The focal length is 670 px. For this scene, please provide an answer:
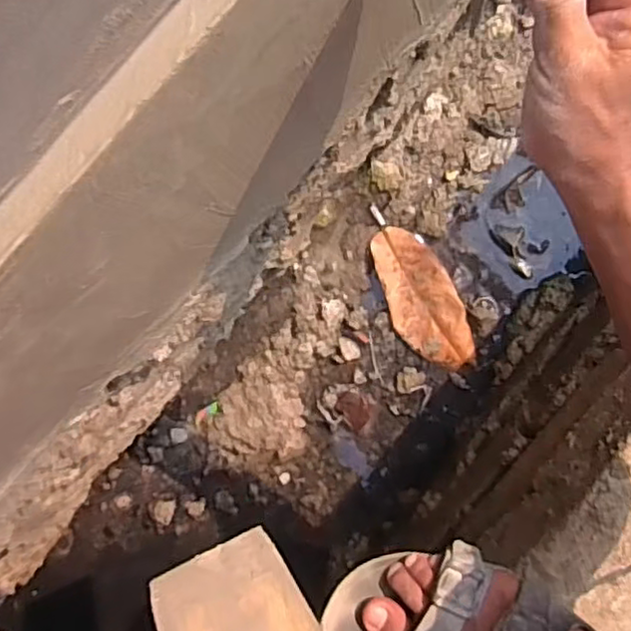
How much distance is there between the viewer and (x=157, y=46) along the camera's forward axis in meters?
0.27

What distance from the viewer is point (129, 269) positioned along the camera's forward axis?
0.39 meters

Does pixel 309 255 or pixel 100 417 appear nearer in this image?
pixel 100 417

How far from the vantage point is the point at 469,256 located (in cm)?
86.8

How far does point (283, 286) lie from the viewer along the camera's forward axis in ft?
2.95

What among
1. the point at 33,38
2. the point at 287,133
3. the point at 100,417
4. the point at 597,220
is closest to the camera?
the point at 33,38

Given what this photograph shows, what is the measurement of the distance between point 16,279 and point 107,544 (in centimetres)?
74.0

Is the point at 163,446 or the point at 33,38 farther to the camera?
the point at 163,446

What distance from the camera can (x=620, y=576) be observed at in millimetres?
501

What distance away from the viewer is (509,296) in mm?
859

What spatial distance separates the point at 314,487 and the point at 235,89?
683 mm

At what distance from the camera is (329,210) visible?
880 mm

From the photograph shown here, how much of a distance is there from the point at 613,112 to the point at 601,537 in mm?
354

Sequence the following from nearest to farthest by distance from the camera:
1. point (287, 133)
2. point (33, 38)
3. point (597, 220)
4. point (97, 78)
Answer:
point (33, 38)
point (97, 78)
point (597, 220)
point (287, 133)

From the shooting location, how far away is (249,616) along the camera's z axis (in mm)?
432

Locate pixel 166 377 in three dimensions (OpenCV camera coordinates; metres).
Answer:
(-0.132, 0.056, 0.646)

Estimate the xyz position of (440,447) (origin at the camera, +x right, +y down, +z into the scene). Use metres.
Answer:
(0.167, 0.173, 0.873)

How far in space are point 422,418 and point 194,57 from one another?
0.68 meters

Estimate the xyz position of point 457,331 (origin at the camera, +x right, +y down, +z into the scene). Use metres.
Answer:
(0.190, 0.021, 0.868)

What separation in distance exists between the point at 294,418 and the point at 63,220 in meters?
0.64

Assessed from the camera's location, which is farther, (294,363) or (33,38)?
(294,363)

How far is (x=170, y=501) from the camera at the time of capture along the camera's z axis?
0.94 m

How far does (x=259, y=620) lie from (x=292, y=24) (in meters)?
0.34
